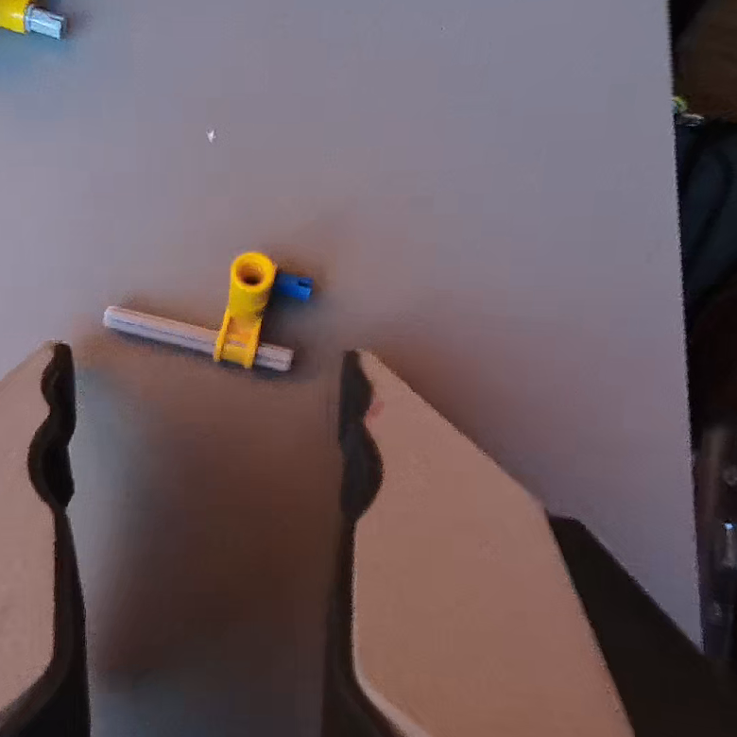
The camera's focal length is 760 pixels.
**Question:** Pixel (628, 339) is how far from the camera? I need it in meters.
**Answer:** It's roughly 0.183 m from the lens.

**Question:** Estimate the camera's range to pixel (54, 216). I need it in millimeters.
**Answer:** About 158 mm from the camera.

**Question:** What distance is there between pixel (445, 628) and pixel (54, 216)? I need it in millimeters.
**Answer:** roughly 125 mm

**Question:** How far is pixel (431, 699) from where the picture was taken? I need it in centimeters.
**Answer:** 7.1 cm, roughly.

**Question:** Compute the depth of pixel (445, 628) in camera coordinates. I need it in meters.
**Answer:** Estimated at 0.079 m.

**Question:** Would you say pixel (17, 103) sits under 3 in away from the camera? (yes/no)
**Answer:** no

